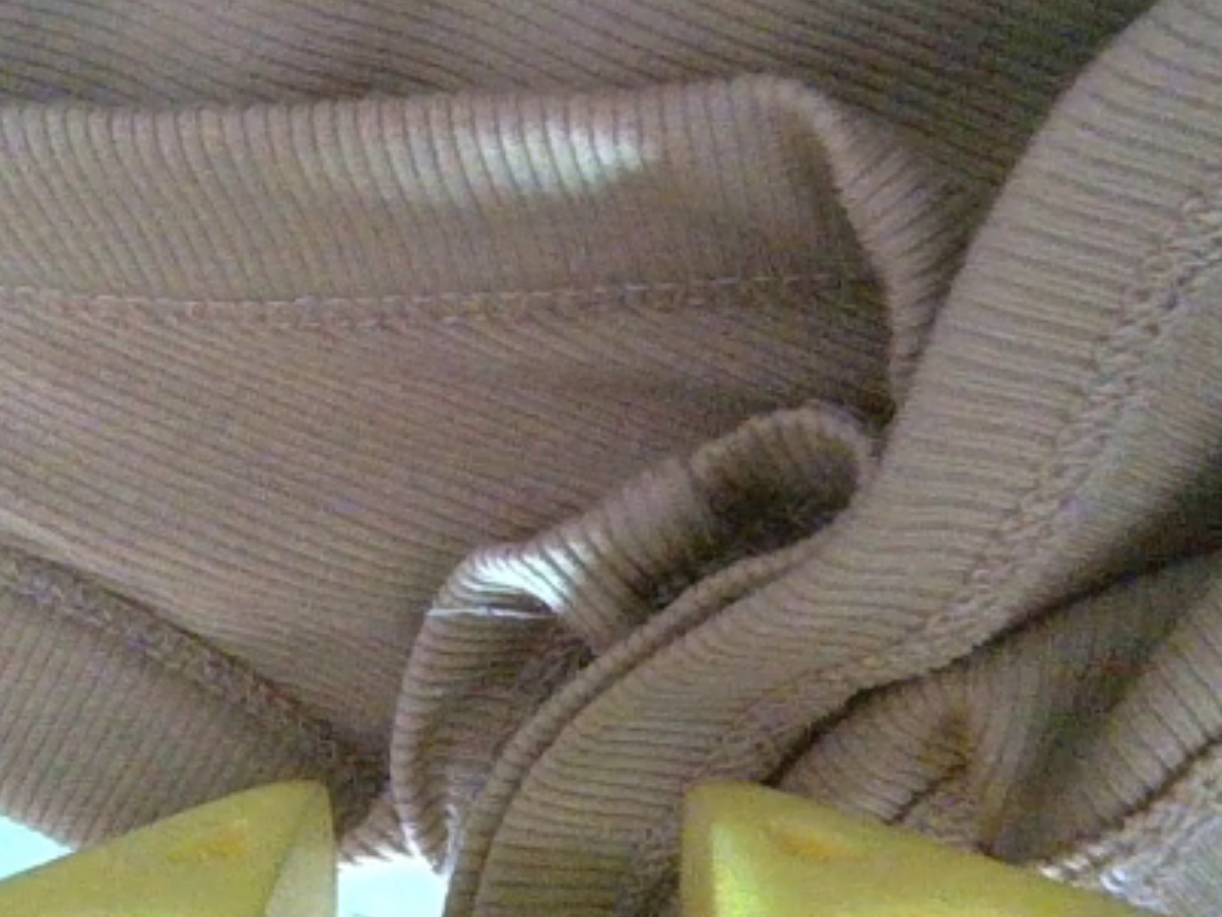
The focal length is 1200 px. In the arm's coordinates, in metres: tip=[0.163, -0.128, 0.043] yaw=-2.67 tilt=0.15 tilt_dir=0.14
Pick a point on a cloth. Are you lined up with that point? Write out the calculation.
Cloth: at (504, 251)
Where the gripper would land: (513, 816)
Error right in the image ≈ -0.002 m
Error up in the image ≈ 0.042 m
Image right, in the arm's axes = (cos(yaw), sin(yaw)) = (cos(-2.67), sin(-2.67)) = (-0.891, -0.454)
Image up, in the arm's axes = (-sin(yaw), cos(yaw)) = (0.454, -0.891)
Move = error right × image right + error up × image up = -0.002 × (-0.891, -0.454) + 0.042 × (0.454, -0.891) = (0.021, -0.037) m
New position = tip + move = (0.163, -0.128) + (0.021, -0.037) = (0.184, -0.165) m
Distance to move = √(0.021² + (-0.037)²) = 0.043 m
Lined up (within 0.02 m)? 0.043 ≥ 0.02, so no
